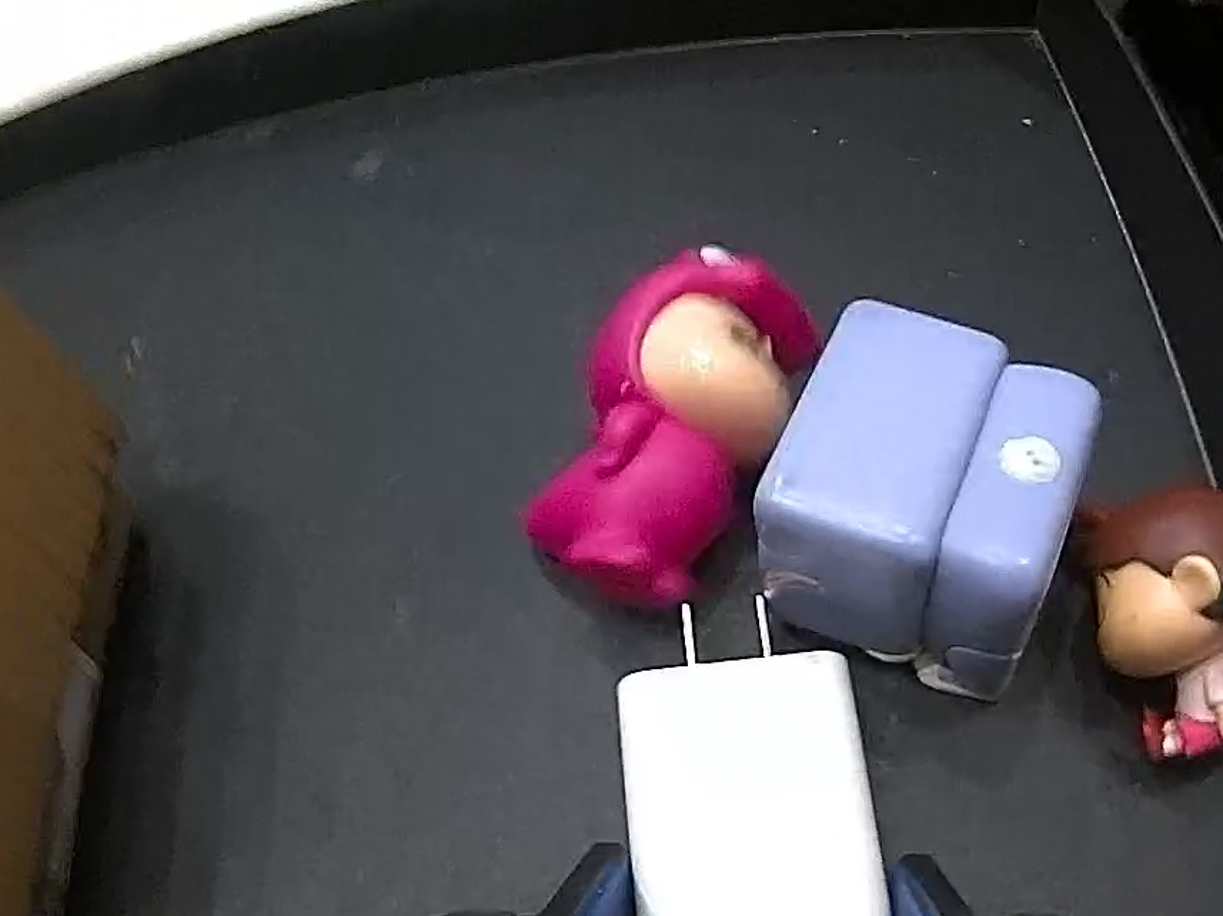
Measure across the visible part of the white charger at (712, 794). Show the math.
Actual size ~ 3.2 cm
Endpoints: (625, 804), (866, 777)
Size in pixels = sqrt((866 - 625)**2 + (804 - 777)**2) = 243 px
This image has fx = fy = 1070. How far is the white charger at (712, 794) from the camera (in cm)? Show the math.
Distance = focal length * actual size / size in pixels = 1070 * 3.2 / 243 = 14.1 cm
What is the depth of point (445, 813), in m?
0.174
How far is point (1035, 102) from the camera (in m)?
0.249
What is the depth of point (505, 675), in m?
0.185
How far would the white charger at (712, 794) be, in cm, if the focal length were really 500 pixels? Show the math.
Distance = focal length * actual size / size in pixels = 500 * 3.2 / 243 = 6.6 cm
